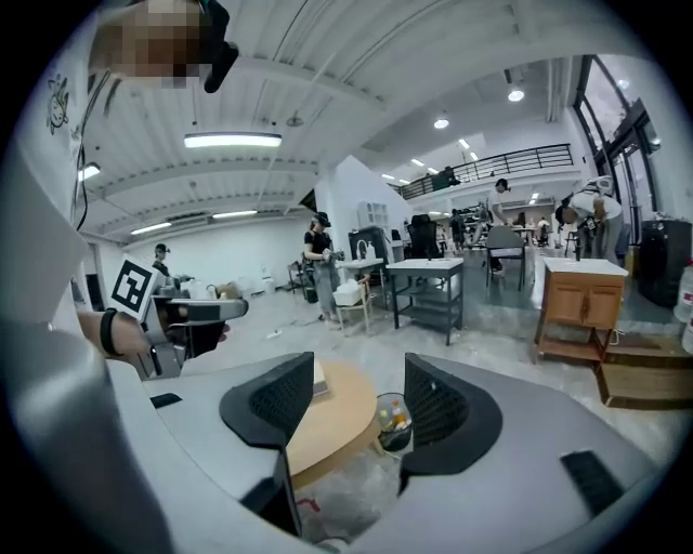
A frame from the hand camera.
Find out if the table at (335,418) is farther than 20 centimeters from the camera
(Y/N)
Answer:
Y.
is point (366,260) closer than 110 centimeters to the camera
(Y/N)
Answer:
N.
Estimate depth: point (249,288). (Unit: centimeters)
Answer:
Somewhere near 474.7 centimeters.
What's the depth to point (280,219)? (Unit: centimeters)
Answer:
525.0 centimeters, roughly.
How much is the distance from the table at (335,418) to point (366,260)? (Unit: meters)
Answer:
About 2.101 meters, straight-line.
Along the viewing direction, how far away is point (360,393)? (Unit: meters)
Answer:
The depth is 0.590 meters.
